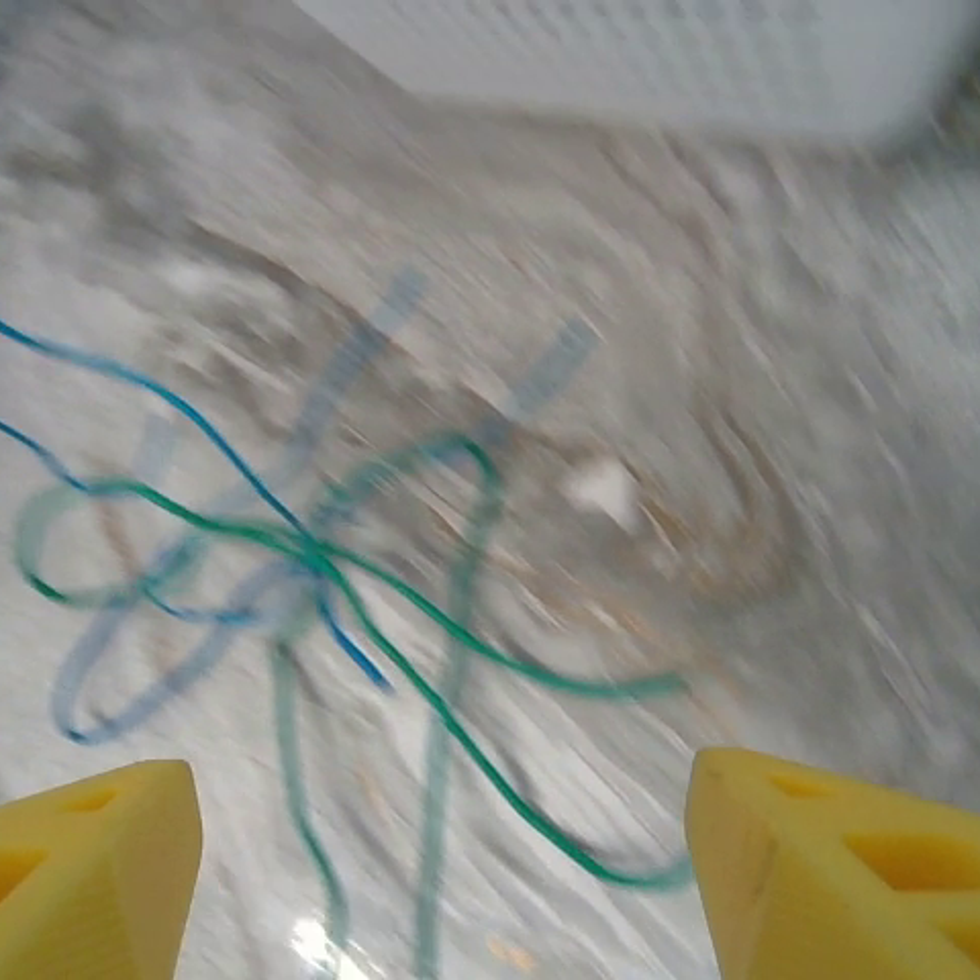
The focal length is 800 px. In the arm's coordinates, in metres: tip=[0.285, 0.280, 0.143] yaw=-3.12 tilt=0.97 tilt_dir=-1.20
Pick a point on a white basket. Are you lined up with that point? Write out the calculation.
White basket: at (805, 70)
Going straight down, the gripper lands at: (671, 828)
Error right in the picture ≈ 0.069 m
Error up in the picture ≈ 0.171 m
Picture right, in the arm's axes = (cos(yaw), sin(yaw)) = (cos(-3.12), sin(-3.12)) = (-1.000, -0.022)
Picture up, in the arm's axes = (-sin(yaw), cos(yaw)) = (0.022, -1.000)
Move = error right × picture right + error up × picture up = 0.069 × (-1.000, -0.022) + 0.171 × (0.022, -1.000) = (-0.065, -0.173) m
Goal = tip + move = (0.285, 0.280) + (-0.065, -0.173) = (0.220, 0.107) m
Distance to move = √((-0.065)² + (-0.173)²) = 0.185 m
Lined up (within 0.02 m)? 0.185 ≥ 0.02, so no
